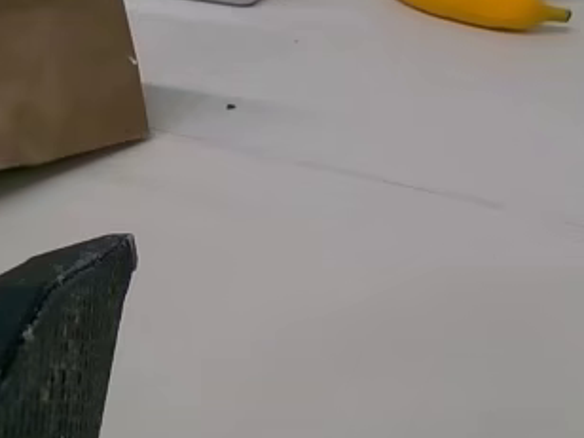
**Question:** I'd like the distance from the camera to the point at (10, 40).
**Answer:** 328mm.

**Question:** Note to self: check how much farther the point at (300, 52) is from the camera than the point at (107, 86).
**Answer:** 151mm.

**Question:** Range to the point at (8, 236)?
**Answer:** 325mm.

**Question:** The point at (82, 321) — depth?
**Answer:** 85mm.

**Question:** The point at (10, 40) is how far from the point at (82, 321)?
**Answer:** 278mm.

